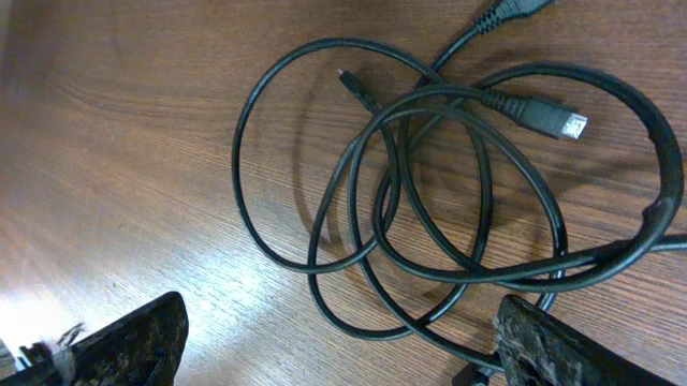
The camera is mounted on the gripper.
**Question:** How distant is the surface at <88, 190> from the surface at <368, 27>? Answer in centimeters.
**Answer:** 39.7

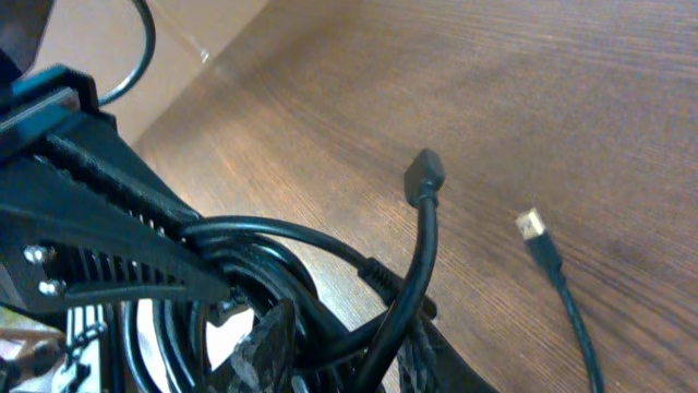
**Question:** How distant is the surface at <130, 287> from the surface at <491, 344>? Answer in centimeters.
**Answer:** 19.2

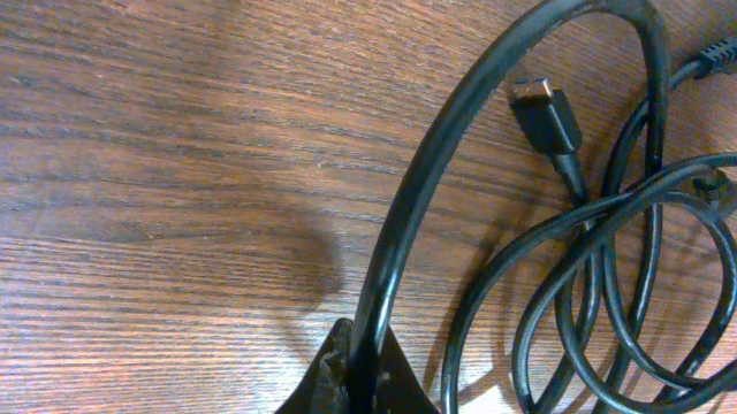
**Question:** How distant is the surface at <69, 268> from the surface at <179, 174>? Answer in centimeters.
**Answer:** 3.2

